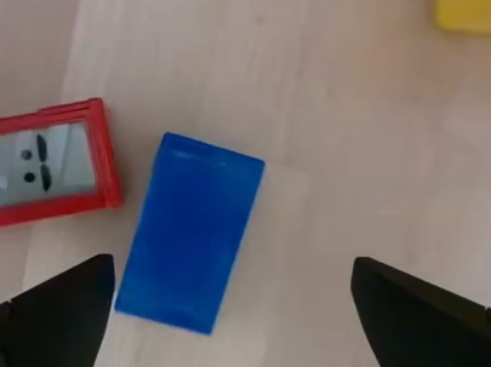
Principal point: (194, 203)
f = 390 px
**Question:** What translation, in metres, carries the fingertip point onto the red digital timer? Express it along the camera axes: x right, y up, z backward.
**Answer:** (-0.071, 0.029, -0.014)

